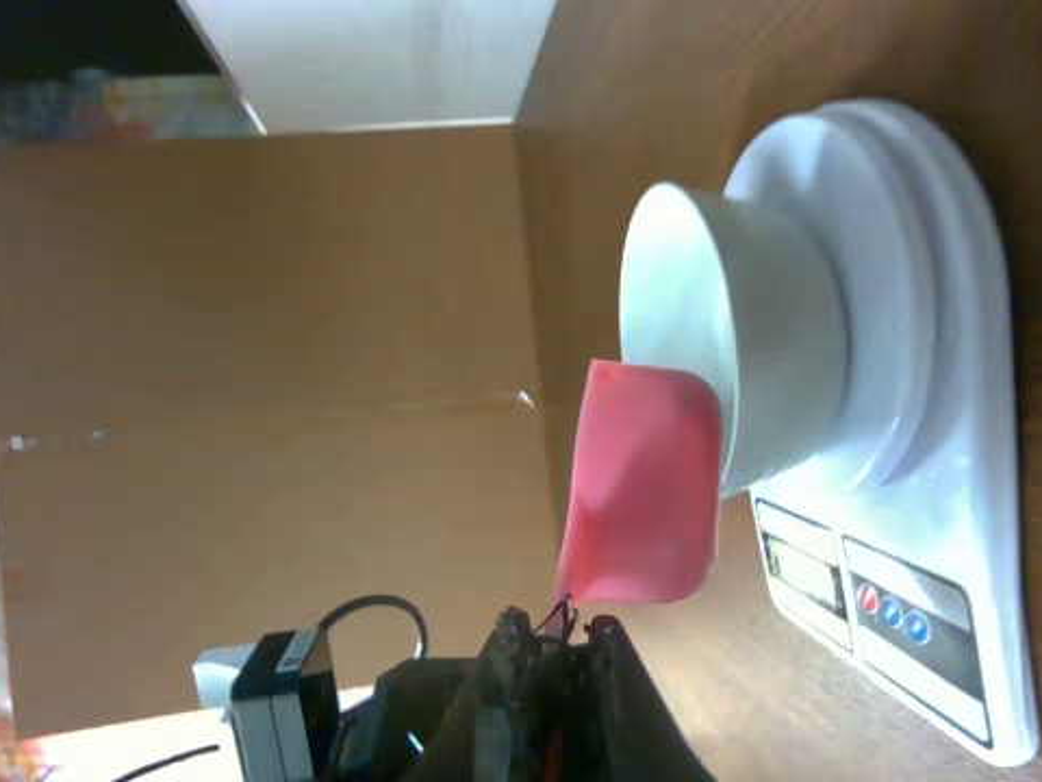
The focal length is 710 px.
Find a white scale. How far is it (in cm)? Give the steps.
Position in the image: (891, 513)
Endpoints: (854, 100), (906, 704)
Span in pixels = sqrt((906 - 854)^2 + (704 - 100)^2) = 606 px
Actual span ≈ 21.8 cm
Depth = focal length * actual span / span in pixels = 710 * 21.8 / 606 = 25.5 cm
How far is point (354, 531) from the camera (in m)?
1.004
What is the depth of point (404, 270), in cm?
101.7
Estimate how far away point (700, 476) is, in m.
0.113
